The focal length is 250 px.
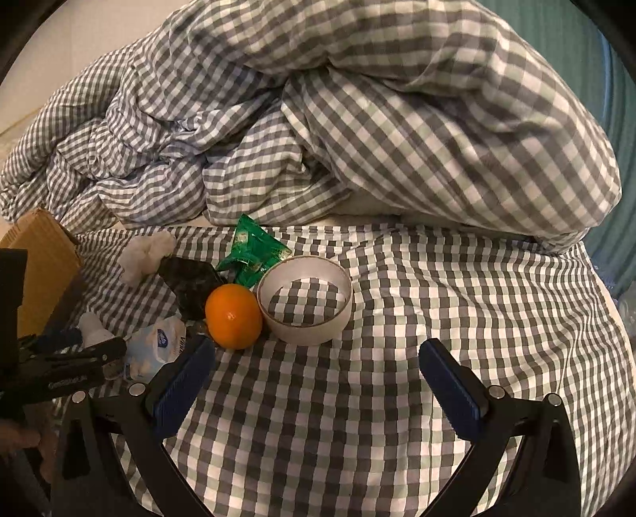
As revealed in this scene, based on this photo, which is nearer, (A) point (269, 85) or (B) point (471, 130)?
(B) point (471, 130)

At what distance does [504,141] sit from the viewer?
0.09 metres

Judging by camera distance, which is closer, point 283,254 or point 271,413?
point 271,413

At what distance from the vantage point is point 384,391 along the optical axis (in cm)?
16.5

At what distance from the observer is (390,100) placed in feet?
0.45

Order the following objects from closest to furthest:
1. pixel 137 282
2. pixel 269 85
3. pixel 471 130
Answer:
1. pixel 471 130
2. pixel 269 85
3. pixel 137 282

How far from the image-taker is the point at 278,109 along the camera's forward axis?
0.787 ft

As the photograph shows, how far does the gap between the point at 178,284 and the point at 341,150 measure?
0.630 ft

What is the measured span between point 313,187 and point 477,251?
200mm

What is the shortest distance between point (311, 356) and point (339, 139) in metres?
0.18

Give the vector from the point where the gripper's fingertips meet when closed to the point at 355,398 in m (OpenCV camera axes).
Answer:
(0.027, 0.062, 0.035)

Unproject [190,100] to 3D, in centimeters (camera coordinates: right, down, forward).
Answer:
(-16.0, -20.9, 22.4)

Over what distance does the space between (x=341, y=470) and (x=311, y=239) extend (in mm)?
238

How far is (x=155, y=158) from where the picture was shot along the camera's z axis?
304mm

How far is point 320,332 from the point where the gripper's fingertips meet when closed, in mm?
63

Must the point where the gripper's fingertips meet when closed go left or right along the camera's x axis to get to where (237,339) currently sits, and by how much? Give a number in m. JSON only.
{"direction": "left", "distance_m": 0.065}

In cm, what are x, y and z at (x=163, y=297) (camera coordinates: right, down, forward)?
(-17.9, 3.6, 24.2)

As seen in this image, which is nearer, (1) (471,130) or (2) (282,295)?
(1) (471,130)

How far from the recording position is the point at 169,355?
0.16m

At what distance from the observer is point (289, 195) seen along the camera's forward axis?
11.03 inches

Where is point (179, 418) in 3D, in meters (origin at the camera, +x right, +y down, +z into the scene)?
(-0.049, 0.053, 0.064)

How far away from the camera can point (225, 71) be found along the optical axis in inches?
7.68

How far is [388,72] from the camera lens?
12.0cm

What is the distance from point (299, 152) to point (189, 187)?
0.601 feet

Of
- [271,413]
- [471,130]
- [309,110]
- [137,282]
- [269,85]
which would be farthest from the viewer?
[137,282]

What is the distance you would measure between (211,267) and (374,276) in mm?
154

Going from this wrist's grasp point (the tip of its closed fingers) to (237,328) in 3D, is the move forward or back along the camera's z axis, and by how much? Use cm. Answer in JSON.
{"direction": "forward", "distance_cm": 5.0}
